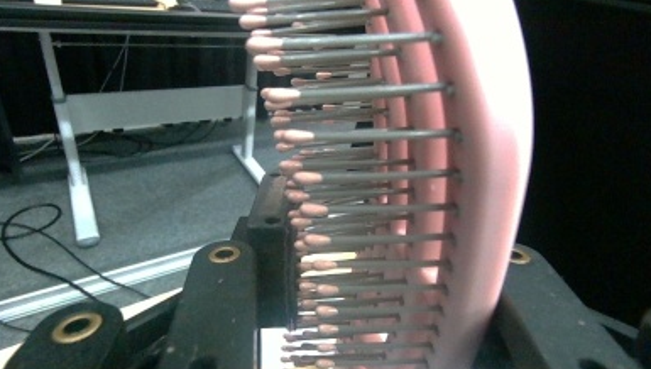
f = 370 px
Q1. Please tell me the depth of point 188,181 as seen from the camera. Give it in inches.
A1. 64.6 in

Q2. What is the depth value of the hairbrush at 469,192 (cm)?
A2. 5.9 cm

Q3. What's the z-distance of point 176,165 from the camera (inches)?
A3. 68.3 in

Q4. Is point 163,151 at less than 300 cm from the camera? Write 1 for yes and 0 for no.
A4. 1

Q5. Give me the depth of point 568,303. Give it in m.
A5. 0.064 m

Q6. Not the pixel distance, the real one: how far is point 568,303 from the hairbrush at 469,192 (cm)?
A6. 2.7 cm

